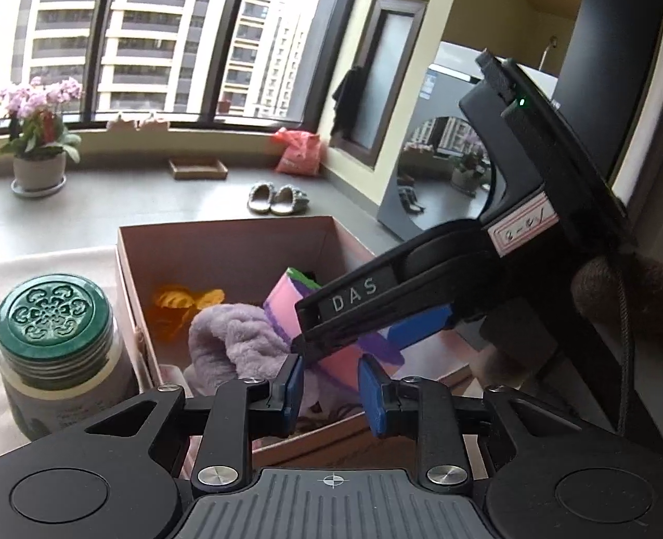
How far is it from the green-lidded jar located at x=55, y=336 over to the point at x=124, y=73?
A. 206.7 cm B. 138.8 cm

A

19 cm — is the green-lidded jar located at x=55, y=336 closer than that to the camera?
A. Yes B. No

A

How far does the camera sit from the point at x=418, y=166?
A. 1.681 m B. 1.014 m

A

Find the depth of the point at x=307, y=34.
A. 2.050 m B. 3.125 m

A

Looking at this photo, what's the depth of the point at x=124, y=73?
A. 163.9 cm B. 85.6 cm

A

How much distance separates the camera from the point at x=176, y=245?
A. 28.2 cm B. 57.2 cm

A

